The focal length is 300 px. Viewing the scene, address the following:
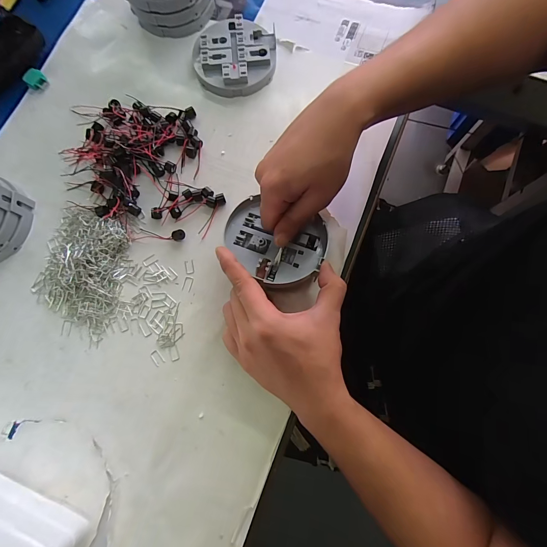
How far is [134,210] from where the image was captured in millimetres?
331

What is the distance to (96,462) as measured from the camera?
0.921 ft

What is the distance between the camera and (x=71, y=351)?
11.97 inches

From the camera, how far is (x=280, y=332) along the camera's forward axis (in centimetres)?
23.7

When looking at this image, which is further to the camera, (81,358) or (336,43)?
(336,43)

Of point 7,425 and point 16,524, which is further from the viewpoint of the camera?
point 7,425

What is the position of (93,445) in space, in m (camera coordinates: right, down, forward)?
(-0.173, 0.166, 0.284)

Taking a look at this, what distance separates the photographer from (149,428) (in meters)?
0.285

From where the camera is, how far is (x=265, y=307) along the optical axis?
246mm

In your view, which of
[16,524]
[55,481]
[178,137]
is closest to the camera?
[16,524]

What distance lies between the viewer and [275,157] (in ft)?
0.825

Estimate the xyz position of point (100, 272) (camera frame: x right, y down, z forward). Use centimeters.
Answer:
(-18.2, -0.1, 31.1)

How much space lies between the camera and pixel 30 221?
13.01 inches

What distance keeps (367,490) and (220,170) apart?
352 mm

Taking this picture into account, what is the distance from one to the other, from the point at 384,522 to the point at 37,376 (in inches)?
14.06

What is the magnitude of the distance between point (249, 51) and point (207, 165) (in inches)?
5.87

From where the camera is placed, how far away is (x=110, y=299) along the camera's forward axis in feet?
1.020

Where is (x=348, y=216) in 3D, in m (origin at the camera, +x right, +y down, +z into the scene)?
(0.083, -0.063, 0.327)

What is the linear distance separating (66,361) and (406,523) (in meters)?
0.350

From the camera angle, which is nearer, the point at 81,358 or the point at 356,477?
the point at 356,477

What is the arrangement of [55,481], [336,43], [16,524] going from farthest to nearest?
[336,43] → [55,481] → [16,524]

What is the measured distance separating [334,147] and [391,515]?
1.021 ft

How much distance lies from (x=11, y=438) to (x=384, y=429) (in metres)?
0.356
